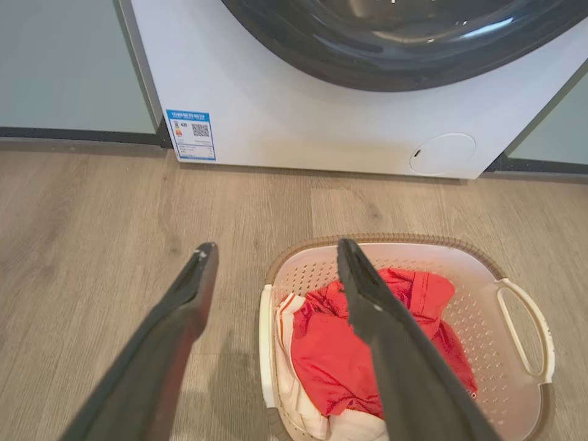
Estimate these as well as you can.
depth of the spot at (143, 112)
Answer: 47.9 centimetres
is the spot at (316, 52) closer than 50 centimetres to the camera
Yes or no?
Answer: yes
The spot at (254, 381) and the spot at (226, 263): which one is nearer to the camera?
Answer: the spot at (254, 381)
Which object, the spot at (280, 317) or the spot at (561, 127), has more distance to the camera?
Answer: the spot at (561, 127)
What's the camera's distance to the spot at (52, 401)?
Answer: 37.6 centimetres
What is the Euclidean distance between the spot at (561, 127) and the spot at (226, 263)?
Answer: 63.0 centimetres
